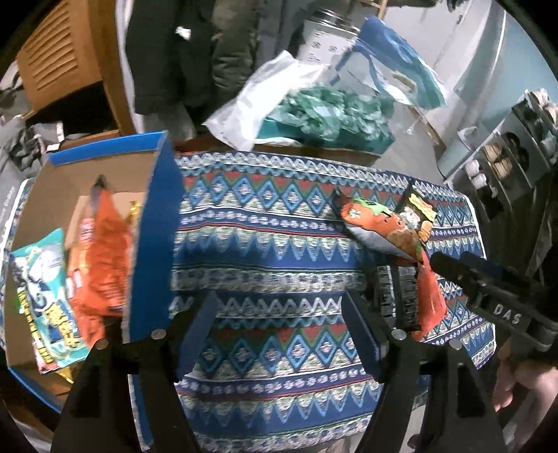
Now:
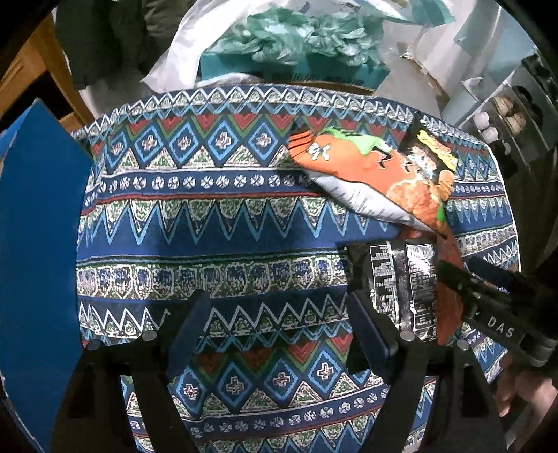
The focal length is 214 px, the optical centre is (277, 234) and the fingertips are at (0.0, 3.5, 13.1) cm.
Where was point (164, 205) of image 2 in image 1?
[258, 234]
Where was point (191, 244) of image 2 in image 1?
[276, 260]
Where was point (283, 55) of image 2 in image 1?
[325, 134]
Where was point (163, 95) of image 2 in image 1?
[248, 153]
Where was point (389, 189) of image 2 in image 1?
[388, 234]
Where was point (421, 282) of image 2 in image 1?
[407, 287]
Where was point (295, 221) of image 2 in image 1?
[335, 251]
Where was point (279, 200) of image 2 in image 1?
[325, 238]
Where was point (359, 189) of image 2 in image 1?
[372, 234]
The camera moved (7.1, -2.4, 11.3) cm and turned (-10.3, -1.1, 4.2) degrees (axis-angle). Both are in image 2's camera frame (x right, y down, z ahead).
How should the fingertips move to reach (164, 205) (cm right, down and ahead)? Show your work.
In image 1: (258, 234)
Lens distortion: too large to triangulate
Depth ≈ 15.2 cm
Right of the camera ≈ -9.0 cm
Down from the camera ≈ -2.3 cm
Offset = (right, down, depth) - fingertips = (-9.0, -2.3, 15.2) - (0.0, 3.5, 13.1) = (-9.0, -5.8, 2.1) cm
If I closed now, would that point be between the fingertips? no
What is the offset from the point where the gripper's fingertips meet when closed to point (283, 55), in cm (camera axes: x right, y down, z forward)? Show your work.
In image 1: (325, 134)
Lens distortion: too large to triangulate
Depth ≈ 19.8 cm
Right of the camera ≈ 0.7 cm
Down from the camera ≈ -22.4 cm
Offset = (right, down, depth) - fingertips = (0.7, -22.4, 19.8) - (0.0, 3.5, 13.1) = (0.7, -25.9, 6.7) cm
If I closed now, would that point be between the fingertips? no
